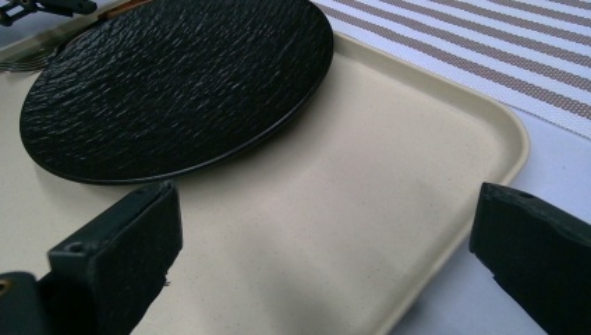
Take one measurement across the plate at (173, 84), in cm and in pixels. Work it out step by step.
Real size ≈ 20.2 cm
Edge pixels: (25, 144), (328, 23)
Size in the image = √((328 − 25)² + (144 − 23)²) = 326 px
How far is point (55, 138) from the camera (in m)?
0.18
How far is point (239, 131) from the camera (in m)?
0.17
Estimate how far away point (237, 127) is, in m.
0.17
